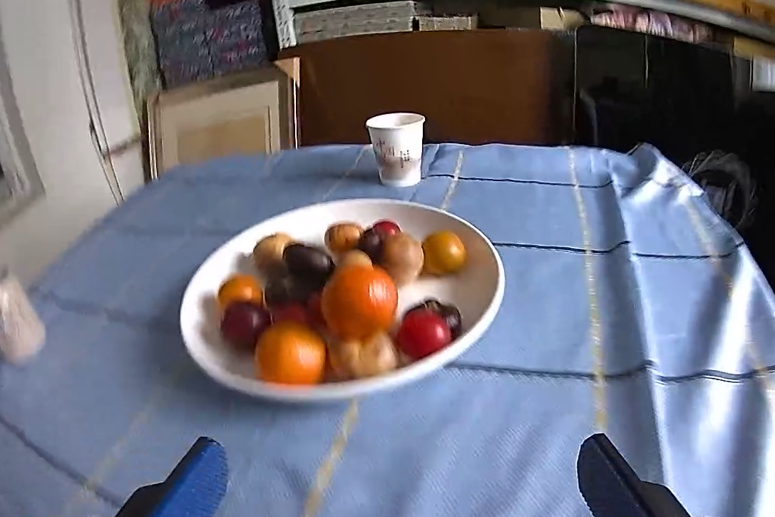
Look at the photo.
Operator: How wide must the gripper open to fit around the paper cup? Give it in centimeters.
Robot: 6.0 centimetres.
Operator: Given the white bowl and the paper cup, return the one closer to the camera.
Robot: The white bowl.
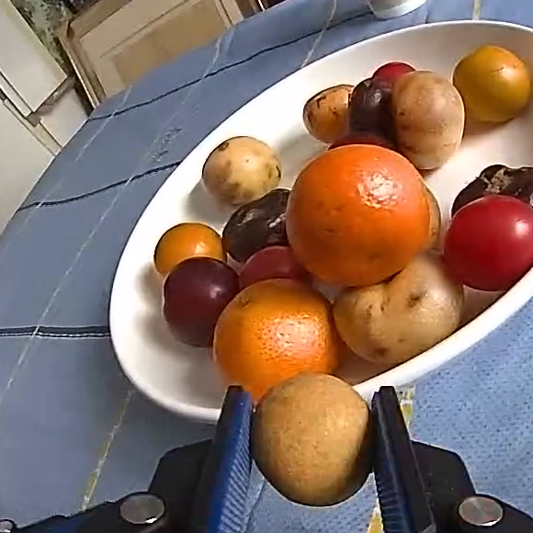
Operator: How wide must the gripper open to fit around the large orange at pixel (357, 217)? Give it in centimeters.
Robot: 4.4 centimetres.
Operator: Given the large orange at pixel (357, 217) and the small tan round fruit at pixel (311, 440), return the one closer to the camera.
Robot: The small tan round fruit.
